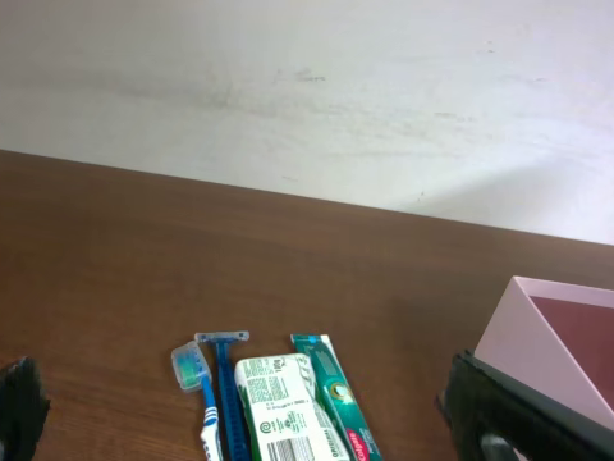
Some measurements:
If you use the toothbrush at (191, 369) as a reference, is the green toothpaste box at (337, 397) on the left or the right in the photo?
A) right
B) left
A) right
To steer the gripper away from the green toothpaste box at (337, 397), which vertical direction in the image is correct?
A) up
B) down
A) up
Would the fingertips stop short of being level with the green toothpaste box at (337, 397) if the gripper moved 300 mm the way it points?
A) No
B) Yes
A) No
